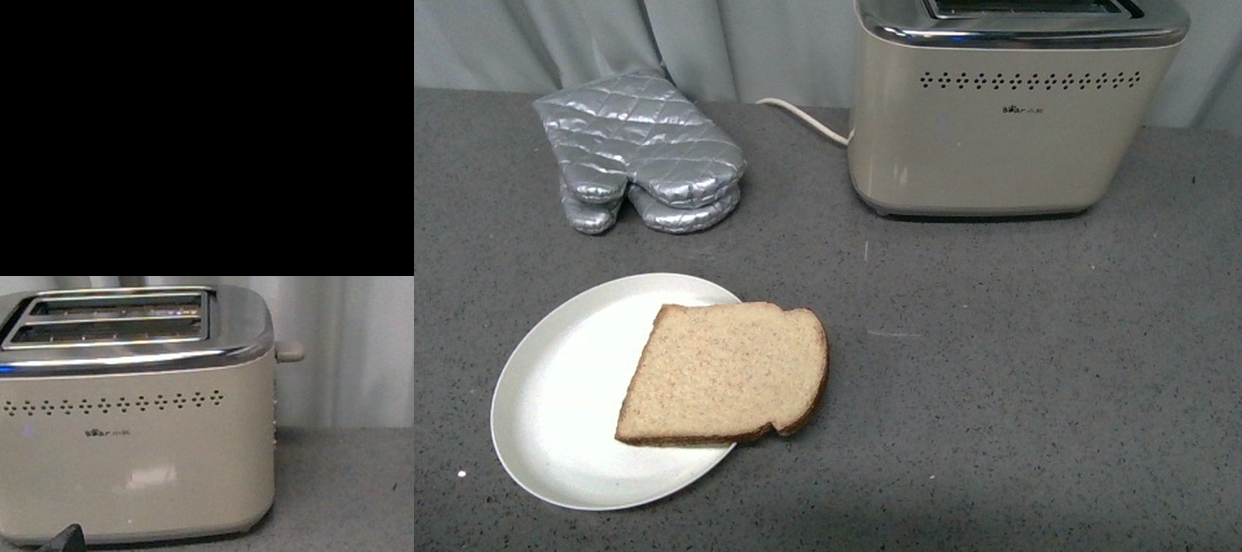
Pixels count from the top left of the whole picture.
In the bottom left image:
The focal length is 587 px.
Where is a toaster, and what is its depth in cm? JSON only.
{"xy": [111, 417], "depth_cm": 42.6}
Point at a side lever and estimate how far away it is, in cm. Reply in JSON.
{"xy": [289, 350], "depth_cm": 52.1}
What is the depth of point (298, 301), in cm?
61.6
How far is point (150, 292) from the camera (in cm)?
51.8
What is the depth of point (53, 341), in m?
0.430
